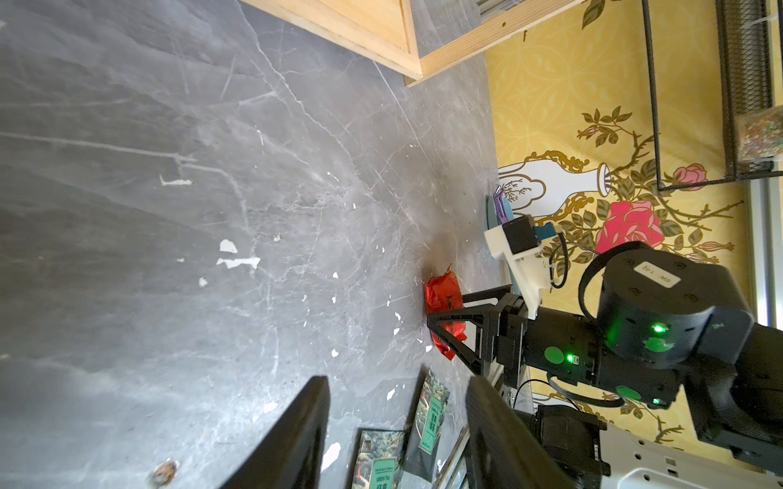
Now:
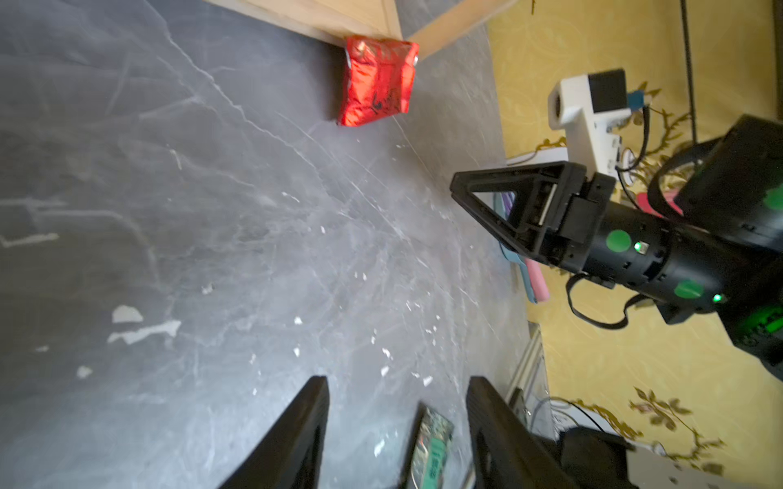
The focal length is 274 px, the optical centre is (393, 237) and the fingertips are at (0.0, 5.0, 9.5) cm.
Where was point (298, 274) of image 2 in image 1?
[336, 238]
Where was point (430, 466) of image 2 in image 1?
[430, 419]
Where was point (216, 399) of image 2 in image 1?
[280, 323]
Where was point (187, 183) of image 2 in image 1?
[266, 156]
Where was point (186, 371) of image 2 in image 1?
[262, 297]
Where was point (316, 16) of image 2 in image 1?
[358, 35]
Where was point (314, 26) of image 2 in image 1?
[357, 43]
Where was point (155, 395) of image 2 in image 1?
[243, 309]
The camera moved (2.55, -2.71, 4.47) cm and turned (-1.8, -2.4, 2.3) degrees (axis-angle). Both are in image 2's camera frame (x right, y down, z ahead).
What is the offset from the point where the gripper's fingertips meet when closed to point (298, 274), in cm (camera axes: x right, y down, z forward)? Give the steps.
In image 1: (336, 238)
Lens distortion: small
With the camera's turn undone = (336, 238) rotated by (1.8, 2.4, -2.3) degrees = (348, 231)
Disparity in x = 348 - 298 = 50 px
Pixels from centre = 348 - 393 = -45 px
Depth = (focal length · move right - pixels from centre · move ahead) / disparity = (274 · 2.55 - (-45) · 4.47) / 50 = (698.7 - (-201.15)) / 50 = 899.85 / 50 = 18.0 cm
Right of the camera = (x - centre x) · depth / focal length = (298 - 393) · 18.0 / 274 = -6.2 cm
Down from the camera = (y - centre y) · depth / focal length = (274 - 237) · 18.0 / 274 = 2.4 cm
From the fingertips = (right, down, depth) - fingertips = (-6.2, 2.4, 18.0) - (0.0, 5.0, 9.5) = (-6.2, -2.6, 8.5) cm
Between the fingers? no
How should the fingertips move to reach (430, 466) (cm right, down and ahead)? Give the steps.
In image 1: (430, 419)
Lens distortion: small
With the camera's turn undone = (430, 419) rotated by (1.8, 2.4, -2.3) degrees = (448, 406)
Disparity in y = 406 - 466 = -60 px
Pixels from centre = 406 - 237 = 169 px
Depth = (focal length · move down - pixels from centre · move ahead) / disparity = (274 · (-2.71) - 169 · 4.47) / (-60) = (-742.54 - 755.43) / (-60) = -1497.97 / (-60) = 25.0 cm
Right of the camera ≈ 3.4 cm
Down from the camera ≈ 19.7 cm
From the fingertips = (right, down, depth) - fingertips = (3.4, 19.7, 25.0) - (0.0, 5.0, 9.5) = (3.4, 14.7, 15.5) cm
Between the fingers? no
